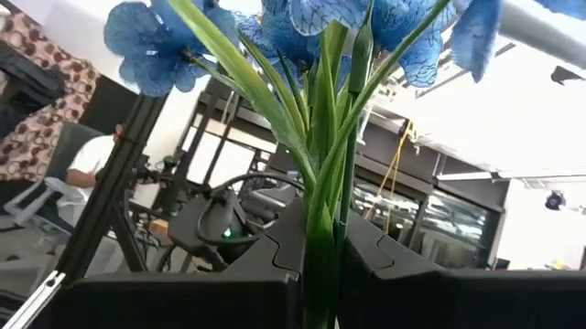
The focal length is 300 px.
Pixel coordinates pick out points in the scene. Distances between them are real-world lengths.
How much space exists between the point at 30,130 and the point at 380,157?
4.470m

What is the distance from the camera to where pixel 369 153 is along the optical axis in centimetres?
491.5

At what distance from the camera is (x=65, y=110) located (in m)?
3.032

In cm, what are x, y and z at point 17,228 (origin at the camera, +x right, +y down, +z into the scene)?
(-253.6, 62.4, 272.5)

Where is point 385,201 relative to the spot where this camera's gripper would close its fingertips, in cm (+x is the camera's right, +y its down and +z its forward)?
(158.9, 67.1, 493.7)

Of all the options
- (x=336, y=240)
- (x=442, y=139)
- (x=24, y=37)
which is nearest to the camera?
(x=336, y=240)

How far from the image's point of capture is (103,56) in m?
3.275

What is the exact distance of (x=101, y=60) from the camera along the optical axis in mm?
3267

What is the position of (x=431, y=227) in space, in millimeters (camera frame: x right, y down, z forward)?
(2392, 1132, 5057)

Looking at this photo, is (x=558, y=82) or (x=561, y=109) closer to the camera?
(x=558, y=82)

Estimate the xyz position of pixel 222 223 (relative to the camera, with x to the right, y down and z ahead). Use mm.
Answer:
(-69, 63, 299)

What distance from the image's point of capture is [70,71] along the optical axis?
294.6 centimetres

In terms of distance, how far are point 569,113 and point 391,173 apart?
2376 millimetres

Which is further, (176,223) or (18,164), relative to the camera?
(18,164)

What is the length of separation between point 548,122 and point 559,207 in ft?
7.485

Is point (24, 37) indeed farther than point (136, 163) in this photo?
Yes

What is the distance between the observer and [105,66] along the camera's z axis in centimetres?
329.8

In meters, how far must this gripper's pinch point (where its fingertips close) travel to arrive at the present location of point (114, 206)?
0.489

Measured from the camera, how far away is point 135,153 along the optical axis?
499mm

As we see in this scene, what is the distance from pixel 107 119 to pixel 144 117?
3396 mm

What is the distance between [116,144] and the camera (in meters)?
0.495

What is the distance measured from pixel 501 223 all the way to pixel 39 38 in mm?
6527

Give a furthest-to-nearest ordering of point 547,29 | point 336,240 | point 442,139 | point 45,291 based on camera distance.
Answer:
1. point 442,139
2. point 547,29
3. point 45,291
4. point 336,240

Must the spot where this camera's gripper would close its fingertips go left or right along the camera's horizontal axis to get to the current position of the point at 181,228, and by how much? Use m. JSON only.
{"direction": "left", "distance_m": 0.120}

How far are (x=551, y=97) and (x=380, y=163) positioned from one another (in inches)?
93.69

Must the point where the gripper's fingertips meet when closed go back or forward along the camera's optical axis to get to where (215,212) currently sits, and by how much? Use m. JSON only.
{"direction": "forward", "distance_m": 0.199}

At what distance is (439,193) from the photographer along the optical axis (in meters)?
5.188
